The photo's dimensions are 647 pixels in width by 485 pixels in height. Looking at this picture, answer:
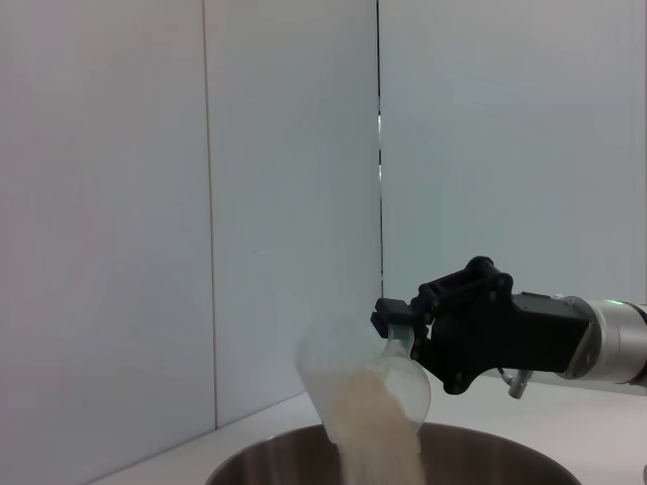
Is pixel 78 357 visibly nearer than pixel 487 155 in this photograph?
Yes

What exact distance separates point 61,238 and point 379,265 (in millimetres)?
604

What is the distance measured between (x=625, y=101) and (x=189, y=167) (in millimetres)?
587

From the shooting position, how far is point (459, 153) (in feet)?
3.209

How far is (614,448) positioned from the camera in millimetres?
637

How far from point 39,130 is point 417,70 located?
65.0 cm

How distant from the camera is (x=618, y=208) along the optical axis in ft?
2.789

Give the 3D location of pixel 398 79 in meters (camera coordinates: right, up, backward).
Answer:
(0.138, 0.279, -1.038)

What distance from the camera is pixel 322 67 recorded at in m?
0.920

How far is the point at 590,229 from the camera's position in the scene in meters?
0.871

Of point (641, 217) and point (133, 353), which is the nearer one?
point (133, 353)

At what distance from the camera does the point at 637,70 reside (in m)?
0.831

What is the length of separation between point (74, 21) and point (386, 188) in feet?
1.970

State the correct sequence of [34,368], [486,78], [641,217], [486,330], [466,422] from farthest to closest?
[486,78]
[641,217]
[466,422]
[34,368]
[486,330]

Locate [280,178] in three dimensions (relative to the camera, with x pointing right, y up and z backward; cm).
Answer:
(-4.9, 9.1, -83.5)

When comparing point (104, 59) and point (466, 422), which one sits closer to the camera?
point (104, 59)

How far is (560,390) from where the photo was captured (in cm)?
85.2

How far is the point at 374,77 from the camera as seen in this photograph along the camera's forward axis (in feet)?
3.437

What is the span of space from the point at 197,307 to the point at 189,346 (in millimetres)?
44

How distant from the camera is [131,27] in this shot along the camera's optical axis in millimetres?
632

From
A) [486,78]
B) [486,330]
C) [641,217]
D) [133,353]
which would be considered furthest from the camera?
[486,78]

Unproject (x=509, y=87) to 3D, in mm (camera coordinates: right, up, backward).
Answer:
(288, 237, -929)

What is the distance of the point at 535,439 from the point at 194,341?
1.279 feet
